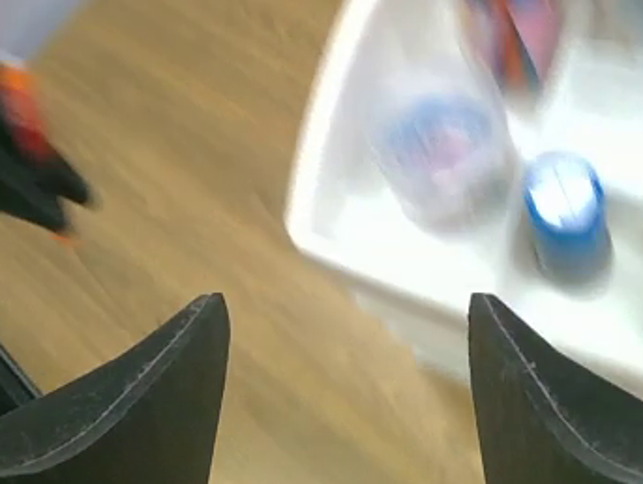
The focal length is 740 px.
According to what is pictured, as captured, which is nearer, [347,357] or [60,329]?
[347,357]

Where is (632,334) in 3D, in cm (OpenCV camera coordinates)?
(12.4, 3.7, 28.6)

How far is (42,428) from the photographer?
0.285 feet

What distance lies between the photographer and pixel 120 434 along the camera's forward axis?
9.0 cm

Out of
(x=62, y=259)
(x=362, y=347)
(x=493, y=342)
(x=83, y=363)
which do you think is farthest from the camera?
(x=62, y=259)

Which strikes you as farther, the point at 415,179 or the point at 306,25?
the point at 306,25

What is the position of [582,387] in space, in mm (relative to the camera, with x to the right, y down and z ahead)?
(33, 19, 92)

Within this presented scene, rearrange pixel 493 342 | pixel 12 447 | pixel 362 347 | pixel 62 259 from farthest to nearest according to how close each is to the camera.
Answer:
pixel 62 259, pixel 362 347, pixel 493 342, pixel 12 447

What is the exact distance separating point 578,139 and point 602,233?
6.0 cm

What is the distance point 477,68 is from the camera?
33.5 cm

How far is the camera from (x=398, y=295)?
32.7 centimetres

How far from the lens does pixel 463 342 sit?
361mm

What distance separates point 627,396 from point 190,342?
67 mm

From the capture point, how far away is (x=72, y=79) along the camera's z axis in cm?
78.2

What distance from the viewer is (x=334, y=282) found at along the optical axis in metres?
0.579

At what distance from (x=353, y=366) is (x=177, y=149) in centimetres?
27.8

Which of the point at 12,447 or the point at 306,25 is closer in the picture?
the point at 12,447

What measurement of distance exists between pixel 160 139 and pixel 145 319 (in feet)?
0.580

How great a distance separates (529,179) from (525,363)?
171mm

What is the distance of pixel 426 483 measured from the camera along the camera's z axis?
0.496 metres

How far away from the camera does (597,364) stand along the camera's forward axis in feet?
0.902

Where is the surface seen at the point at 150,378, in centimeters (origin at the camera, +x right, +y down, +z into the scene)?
(-2.3, 1.8, 10.2)

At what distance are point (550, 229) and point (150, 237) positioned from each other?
469mm
